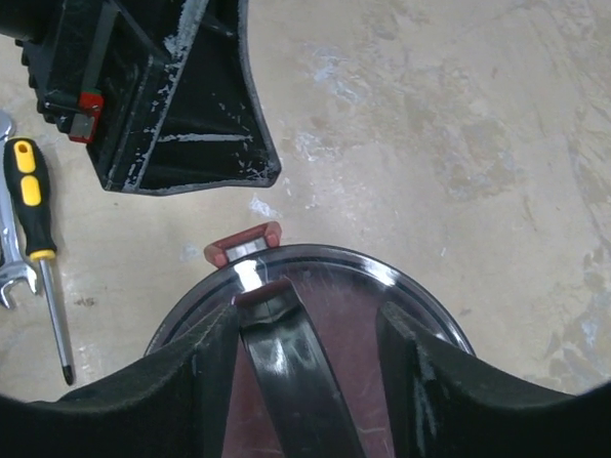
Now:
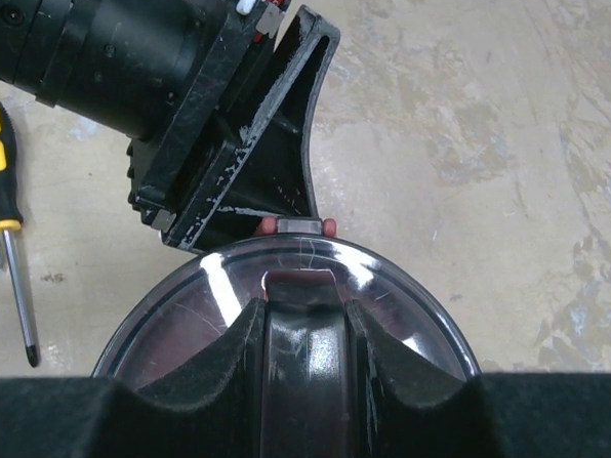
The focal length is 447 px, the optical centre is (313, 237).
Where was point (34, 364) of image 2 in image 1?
[70, 382]
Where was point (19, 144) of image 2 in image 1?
[52, 179]
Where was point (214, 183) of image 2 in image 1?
moved
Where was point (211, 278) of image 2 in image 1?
moved
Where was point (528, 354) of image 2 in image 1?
[539, 366]
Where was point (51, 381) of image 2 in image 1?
on the gripper
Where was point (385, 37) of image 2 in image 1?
[392, 59]
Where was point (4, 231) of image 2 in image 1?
[40, 260]
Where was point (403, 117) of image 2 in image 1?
[410, 136]
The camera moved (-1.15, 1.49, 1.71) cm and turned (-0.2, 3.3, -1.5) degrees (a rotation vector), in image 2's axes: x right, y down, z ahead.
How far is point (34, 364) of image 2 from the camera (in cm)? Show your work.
Match in image 1: (70, 382)
Lens distortion: small
With the camera's turn undone = (70, 382) rotated by (0.2, -3.3, 1.5) degrees = (32, 378)
Parallax in y = 378 - 364 = 14 px
Pixels from centre = 378 - 237 = 141 px
Depth = (focal length · move down - pixels from centre · move ahead) / parallax = (447 · 1.49 - 141 · 1.71) / 14 = (666.03 - 241.11) / 14 = 424.92 / 14 = 30.4 cm
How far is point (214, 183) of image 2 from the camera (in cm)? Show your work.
Match in image 1: it moved, so can't triangulate
Estimated depth ≈ 16.3 cm
